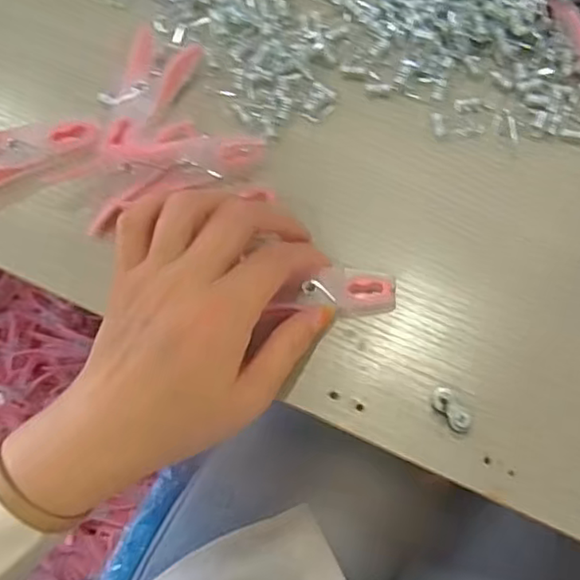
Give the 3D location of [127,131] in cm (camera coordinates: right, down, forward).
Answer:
(-8.3, -8.5, 36.9)

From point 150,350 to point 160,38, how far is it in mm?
198

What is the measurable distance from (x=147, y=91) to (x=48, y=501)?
8.51 inches

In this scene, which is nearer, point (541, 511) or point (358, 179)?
point (541, 511)

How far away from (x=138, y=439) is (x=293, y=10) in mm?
262

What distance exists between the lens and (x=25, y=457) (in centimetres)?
29.0

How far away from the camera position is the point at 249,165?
14.12 inches

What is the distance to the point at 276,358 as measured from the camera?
0.987 ft

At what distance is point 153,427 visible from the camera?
0.28 m

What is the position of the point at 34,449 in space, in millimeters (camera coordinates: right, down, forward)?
(-104, 69, 291)

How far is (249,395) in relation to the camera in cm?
29.0

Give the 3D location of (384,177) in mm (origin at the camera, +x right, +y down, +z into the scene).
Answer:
(56, -64, 353)

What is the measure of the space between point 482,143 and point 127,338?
0.21 metres

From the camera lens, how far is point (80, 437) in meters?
0.29

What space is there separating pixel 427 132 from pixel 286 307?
13.4cm

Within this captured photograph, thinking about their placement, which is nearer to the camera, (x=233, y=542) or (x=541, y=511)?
(x=541, y=511)

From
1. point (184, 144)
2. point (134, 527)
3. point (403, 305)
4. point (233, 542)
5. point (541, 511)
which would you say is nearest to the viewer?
point (541, 511)

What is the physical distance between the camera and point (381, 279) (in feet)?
1.05

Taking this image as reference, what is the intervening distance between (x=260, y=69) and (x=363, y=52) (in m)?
0.06

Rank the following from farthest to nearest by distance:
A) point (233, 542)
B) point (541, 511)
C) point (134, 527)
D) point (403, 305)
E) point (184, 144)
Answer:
point (134, 527) → point (233, 542) → point (184, 144) → point (403, 305) → point (541, 511)

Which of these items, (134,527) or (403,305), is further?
(134,527)

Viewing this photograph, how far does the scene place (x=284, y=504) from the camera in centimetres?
47.4

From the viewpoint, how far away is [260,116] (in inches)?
14.40
